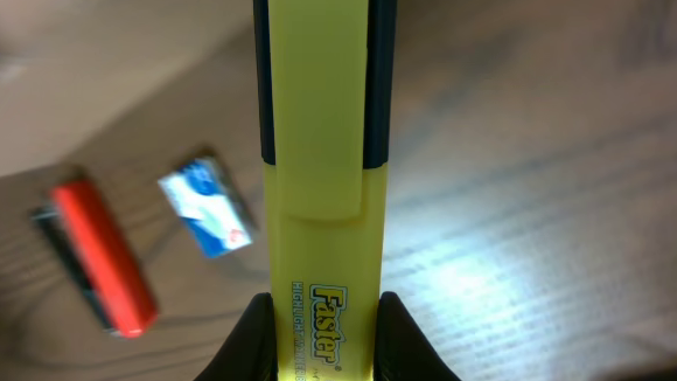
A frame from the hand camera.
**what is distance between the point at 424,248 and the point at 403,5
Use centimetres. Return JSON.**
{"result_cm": 12.3}

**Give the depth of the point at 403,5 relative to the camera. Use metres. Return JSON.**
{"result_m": 0.177}

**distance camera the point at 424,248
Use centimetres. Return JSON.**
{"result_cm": 20.8}

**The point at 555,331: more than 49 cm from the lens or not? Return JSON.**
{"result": false}

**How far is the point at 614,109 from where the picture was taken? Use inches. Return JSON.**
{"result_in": 6.9}

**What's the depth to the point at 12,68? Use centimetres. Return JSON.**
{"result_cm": 21.8}

